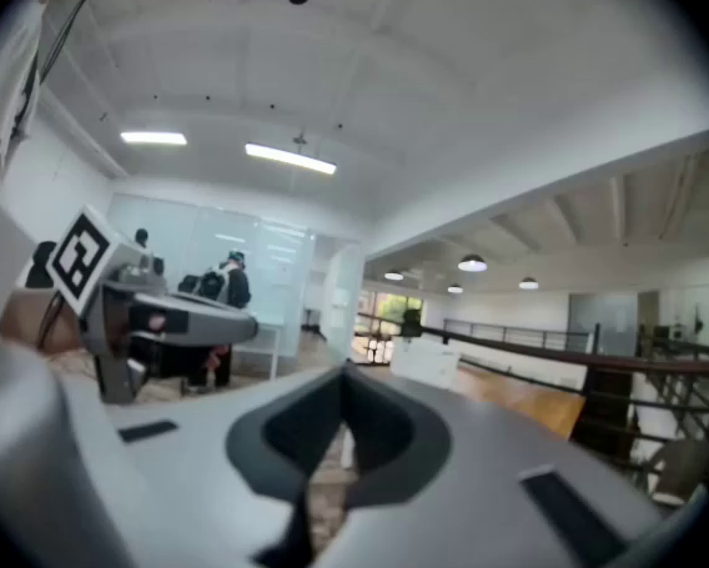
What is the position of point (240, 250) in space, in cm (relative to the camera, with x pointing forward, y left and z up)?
(288.7, 197.2, 57.7)

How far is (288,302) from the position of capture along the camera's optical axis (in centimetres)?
318.1

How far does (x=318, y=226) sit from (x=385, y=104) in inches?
89.76

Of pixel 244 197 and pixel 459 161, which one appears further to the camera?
pixel 244 197

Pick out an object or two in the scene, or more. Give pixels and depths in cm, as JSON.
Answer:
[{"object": "basket", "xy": [427, 362], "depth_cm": 88.5}]

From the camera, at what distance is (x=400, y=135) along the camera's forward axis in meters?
2.42

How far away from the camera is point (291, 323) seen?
10.446 ft

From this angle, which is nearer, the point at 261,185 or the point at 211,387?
the point at 211,387

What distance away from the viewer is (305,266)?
3.31m

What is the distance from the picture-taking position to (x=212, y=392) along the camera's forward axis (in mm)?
1527

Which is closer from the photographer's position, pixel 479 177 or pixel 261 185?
pixel 479 177

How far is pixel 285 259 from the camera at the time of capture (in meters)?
3.18

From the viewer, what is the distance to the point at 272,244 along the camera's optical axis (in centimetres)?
310.2

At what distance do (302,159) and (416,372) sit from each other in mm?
2559

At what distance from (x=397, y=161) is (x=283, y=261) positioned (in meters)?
2.64

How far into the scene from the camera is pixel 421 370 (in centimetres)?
90.1

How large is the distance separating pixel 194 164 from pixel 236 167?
0.90m

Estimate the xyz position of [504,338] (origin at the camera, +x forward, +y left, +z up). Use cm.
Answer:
(567.0, -541.2, -199.9)
